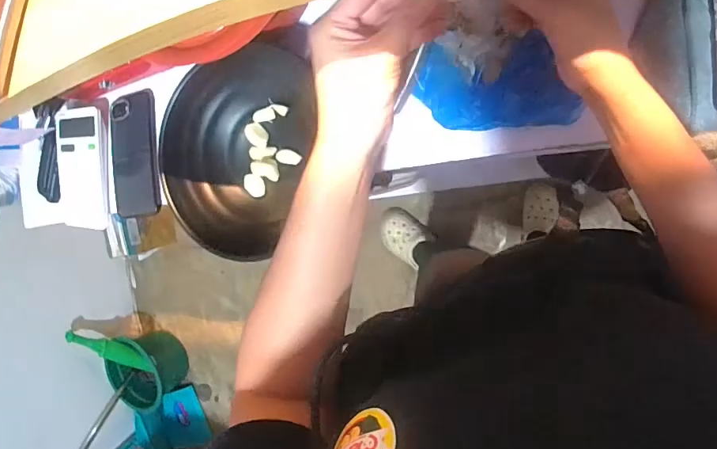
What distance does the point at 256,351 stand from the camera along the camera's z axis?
0.342 metres

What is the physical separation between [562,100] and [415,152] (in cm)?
14.4

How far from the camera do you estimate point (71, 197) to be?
1.965 ft

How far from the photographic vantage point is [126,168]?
0.556m

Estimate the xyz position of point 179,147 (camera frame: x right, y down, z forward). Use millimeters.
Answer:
(-188, -77, 478)

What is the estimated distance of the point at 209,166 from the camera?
0.495 metres

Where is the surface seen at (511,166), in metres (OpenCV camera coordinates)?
(0.332, -0.125, 1.012)

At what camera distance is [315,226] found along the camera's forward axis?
322 millimetres

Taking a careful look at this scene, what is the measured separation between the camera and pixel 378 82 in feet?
0.934

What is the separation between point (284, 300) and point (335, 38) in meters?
0.178

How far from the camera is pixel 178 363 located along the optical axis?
172.5 centimetres

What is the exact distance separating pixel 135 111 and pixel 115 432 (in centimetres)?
148.3

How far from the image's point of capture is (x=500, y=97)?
376mm

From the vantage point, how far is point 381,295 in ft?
4.542

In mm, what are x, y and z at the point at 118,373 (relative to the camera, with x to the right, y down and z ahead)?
(-969, 589, 1695)
